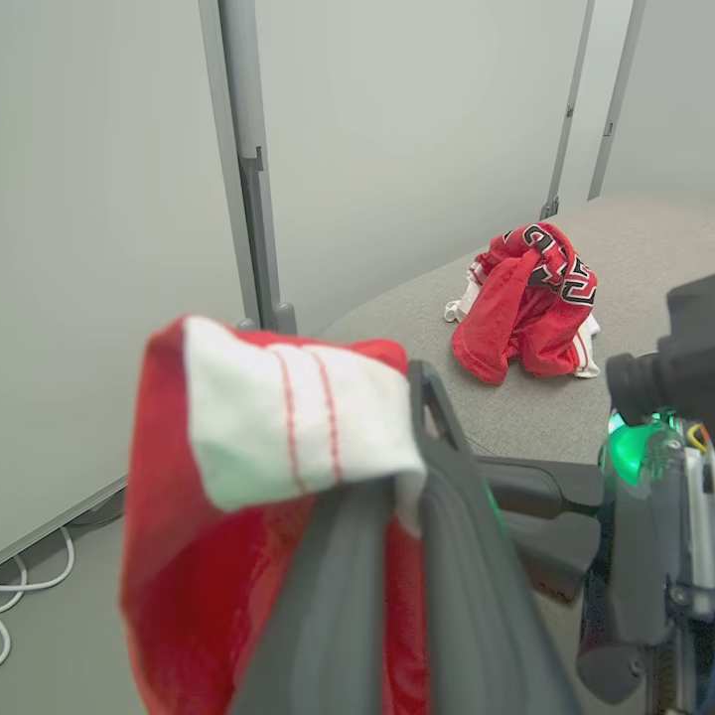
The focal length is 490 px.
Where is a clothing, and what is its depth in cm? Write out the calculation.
Location: (521, 309)
Endpoints: (516, 229), (526, 369)
Span in the image = √((526 - 516)² + (369 - 229)²) = 140 px
Actual span ≈ 14.4 cm
Distance from the camera = focal length · actual span / span in the image = 490 · 14.4 / 140 = 50.4 cm
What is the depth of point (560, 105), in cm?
135.5
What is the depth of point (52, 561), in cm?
66.7
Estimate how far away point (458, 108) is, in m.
1.01
